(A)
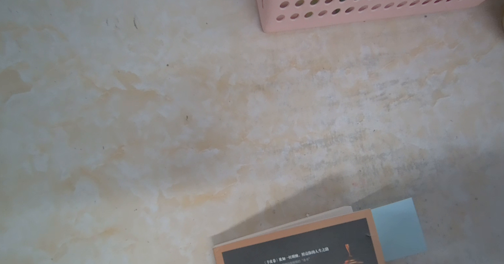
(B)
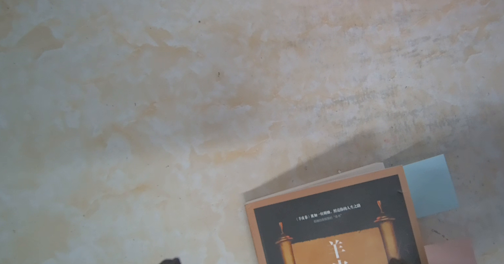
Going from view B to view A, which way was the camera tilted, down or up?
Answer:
Up
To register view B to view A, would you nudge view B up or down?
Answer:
Down
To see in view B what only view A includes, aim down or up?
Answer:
Up
